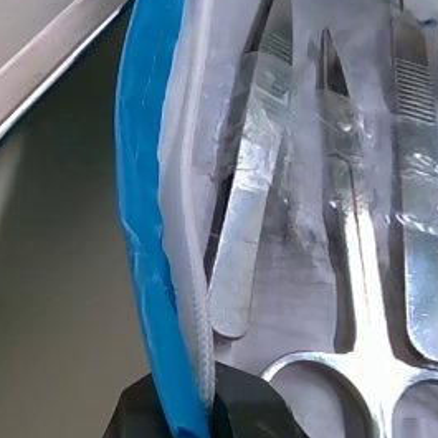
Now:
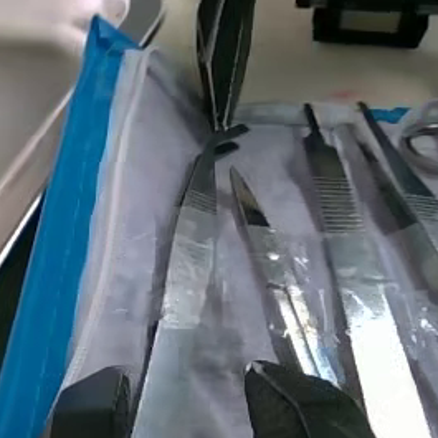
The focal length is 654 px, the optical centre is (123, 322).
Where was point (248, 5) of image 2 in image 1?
out of view
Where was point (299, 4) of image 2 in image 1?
out of view
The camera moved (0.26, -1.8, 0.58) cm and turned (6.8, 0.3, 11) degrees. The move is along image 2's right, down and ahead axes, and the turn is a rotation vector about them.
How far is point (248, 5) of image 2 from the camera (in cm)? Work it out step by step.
Match in image 1: out of view, so can't triangulate
Estimated depth ≈ 19.1 cm
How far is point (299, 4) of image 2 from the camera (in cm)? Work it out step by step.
Match in image 1: out of view, so can't triangulate
Estimated depth ≈ 21.6 cm
